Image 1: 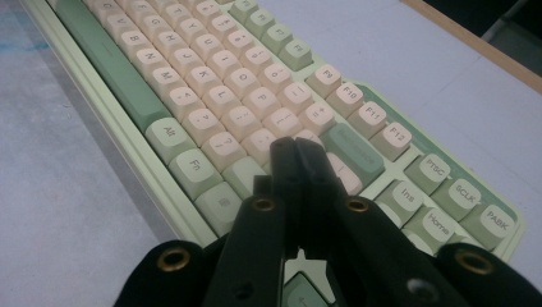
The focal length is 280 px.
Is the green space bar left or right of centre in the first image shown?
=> Left.
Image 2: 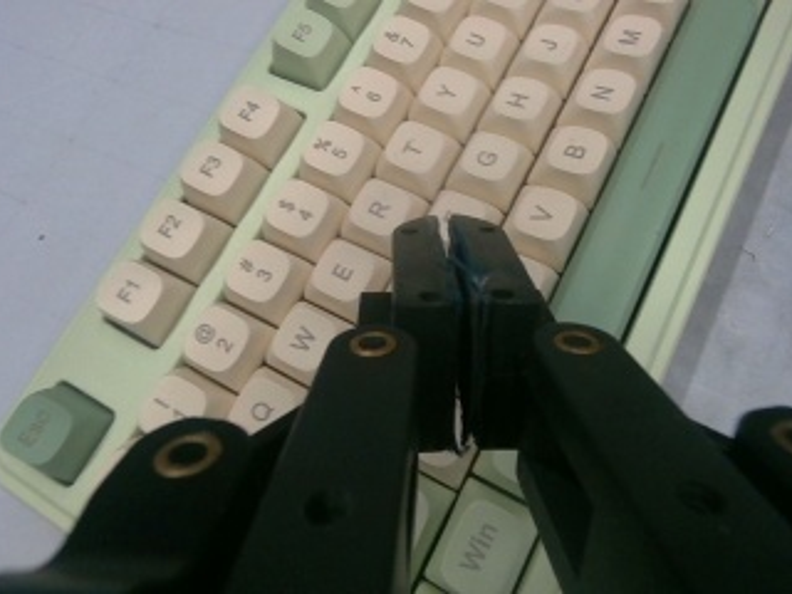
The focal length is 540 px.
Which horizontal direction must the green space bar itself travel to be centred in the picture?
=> Left.
